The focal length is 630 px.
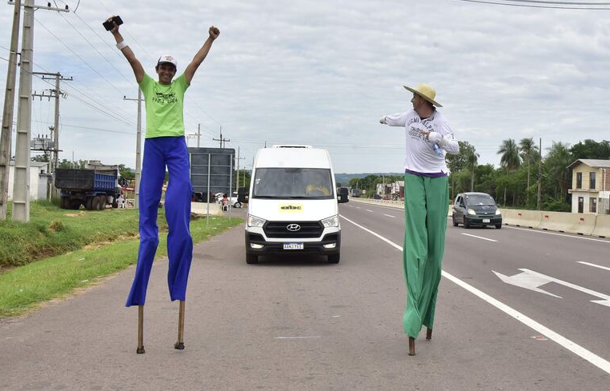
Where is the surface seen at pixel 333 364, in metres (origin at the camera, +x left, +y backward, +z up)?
(-0.22, -4.86, -1.30)

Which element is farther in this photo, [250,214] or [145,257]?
[250,214]

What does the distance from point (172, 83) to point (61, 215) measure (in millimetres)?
29276

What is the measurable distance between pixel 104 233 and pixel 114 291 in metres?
15.6

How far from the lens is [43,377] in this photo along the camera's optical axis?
445 cm

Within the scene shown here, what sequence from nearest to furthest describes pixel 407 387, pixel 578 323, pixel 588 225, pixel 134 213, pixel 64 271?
1. pixel 407 387
2. pixel 578 323
3. pixel 64 271
4. pixel 588 225
5. pixel 134 213

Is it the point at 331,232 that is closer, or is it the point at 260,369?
the point at 260,369

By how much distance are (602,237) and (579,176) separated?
5859 cm

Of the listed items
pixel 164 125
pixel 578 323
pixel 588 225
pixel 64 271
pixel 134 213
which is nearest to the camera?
pixel 164 125

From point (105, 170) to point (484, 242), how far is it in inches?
1421

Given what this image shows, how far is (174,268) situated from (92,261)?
26.5 ft

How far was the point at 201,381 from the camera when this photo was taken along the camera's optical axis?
4373 millimetres

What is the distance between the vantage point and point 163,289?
8.97m

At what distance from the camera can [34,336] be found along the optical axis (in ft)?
18.9

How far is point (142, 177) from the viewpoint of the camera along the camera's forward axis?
518 cm

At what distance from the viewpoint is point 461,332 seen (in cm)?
601

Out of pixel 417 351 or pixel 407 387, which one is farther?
pixel 417 351

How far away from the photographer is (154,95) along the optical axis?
17.0 ft

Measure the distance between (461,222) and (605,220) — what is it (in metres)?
6.15

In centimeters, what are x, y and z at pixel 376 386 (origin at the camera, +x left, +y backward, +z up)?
(-49, -428, -130)

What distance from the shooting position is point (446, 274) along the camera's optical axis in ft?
35.0

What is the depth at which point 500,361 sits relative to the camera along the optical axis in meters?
4.90

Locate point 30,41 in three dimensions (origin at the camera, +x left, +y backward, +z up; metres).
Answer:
(8.64, -19.79, 4.85)
